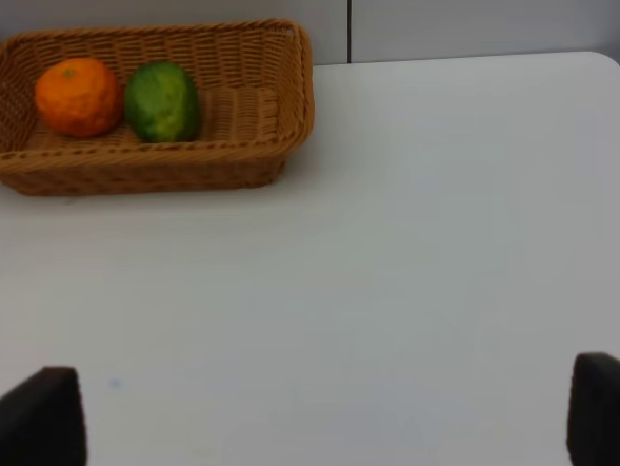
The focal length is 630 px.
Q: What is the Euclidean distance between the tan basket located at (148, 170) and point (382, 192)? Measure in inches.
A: 7.4
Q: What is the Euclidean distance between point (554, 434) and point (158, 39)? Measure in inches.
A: 18.1
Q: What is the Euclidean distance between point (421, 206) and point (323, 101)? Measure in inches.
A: 6.6
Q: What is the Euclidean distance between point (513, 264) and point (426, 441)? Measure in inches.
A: 6.0
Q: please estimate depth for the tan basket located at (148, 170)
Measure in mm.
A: 495
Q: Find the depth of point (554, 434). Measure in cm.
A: 37.2
